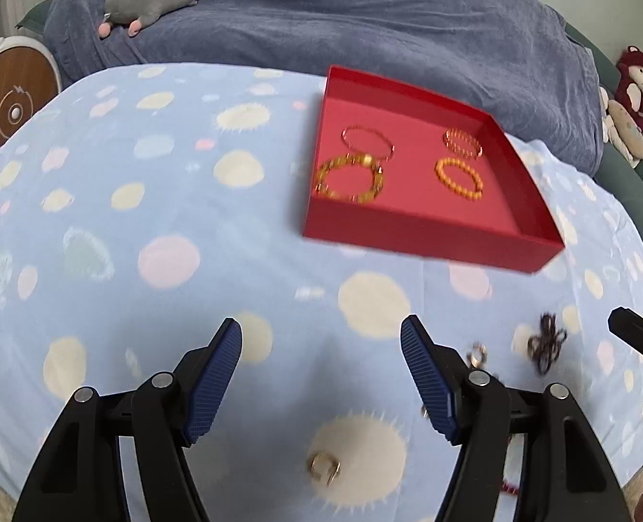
> In this picture, how far from the camera is the surface at (311, 409)?
16.0 centimetres
> how far is it the surface at (523, 154) to the surface at (516, 179)
17.9 centimetres
> At what distance from the camera does the surface at (387, 126) appear?
33.7 centimetres
> How far away from the viewer does the surface at (516, 179) sit?
28.8 centimetres
